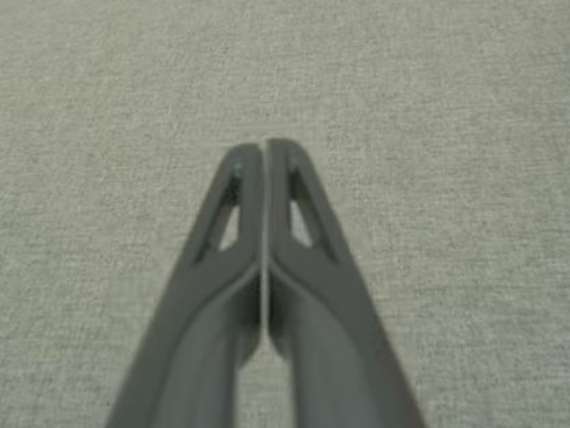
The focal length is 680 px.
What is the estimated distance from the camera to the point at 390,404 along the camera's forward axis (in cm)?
6.6

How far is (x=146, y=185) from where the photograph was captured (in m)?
0.256

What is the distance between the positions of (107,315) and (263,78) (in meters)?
0.125

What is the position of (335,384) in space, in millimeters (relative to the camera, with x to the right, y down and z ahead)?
(5, 16, 68)

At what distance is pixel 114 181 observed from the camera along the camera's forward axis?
10.27 inches

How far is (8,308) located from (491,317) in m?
0.153

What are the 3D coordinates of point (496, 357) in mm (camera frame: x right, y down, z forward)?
(58, 38, 196)

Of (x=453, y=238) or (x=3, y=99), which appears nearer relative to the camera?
(x=453, y=238)

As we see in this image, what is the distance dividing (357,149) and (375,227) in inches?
1.48

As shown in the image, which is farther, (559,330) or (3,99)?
(3,99)

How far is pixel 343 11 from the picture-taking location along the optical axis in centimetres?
32.4

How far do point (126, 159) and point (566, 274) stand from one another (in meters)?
0.162

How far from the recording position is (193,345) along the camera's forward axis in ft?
0.233

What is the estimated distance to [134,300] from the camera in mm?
223

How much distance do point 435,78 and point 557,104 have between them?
4.7cm

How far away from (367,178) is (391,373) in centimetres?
17.8

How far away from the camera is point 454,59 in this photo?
282 mm

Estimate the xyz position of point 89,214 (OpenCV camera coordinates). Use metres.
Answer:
(-0.072, 0.000, 0.251)

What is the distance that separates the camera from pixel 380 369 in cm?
6.9

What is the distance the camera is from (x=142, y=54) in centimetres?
32.2
